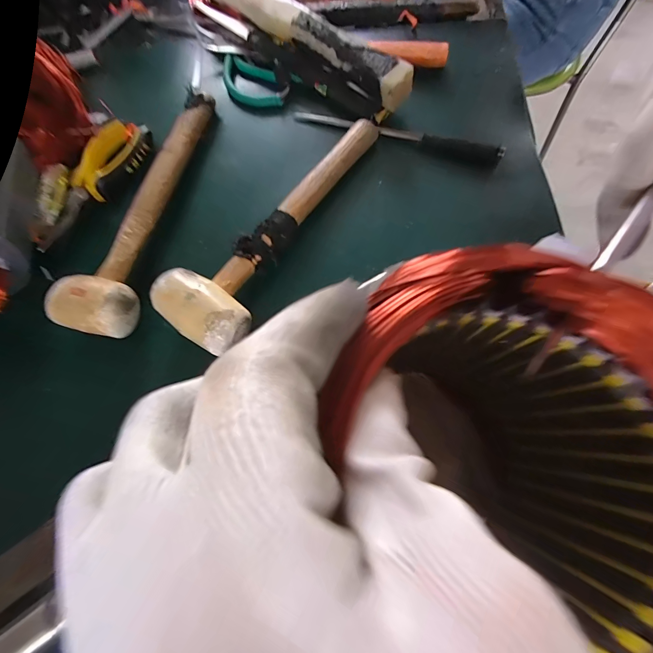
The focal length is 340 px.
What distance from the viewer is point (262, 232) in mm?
284

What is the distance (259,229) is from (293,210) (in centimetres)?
3.4

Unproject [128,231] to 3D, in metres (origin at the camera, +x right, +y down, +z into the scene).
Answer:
(-0.169, -0.081, 0.293)

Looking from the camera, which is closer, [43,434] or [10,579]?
[10,579]

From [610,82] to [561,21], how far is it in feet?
3.65

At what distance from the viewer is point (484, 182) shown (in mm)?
331

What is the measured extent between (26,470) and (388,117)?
553mm

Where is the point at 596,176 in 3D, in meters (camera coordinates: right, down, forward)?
(0.989, -0.548, 1.255)

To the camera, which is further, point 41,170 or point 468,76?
point 468,76

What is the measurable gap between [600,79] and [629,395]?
2020 millimetres

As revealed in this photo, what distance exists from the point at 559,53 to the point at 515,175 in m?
0.73

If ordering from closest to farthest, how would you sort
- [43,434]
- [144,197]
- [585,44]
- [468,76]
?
[144,197] → [468,76] → [43,434] → [585,44]

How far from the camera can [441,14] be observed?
1.293 feet

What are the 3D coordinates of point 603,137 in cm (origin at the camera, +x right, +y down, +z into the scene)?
(106.0, -72.4, 131.4)

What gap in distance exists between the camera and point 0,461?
0.38 meters

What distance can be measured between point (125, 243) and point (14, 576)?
239mm

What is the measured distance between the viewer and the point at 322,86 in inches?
13.96

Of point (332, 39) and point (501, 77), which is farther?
point (501, 77)

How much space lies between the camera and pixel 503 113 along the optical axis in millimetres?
355

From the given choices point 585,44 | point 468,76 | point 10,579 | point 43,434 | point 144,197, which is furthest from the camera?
point 585,44

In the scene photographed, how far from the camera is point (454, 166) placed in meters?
0.34

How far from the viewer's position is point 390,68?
0.32 metres

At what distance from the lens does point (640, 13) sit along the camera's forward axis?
1.66 m
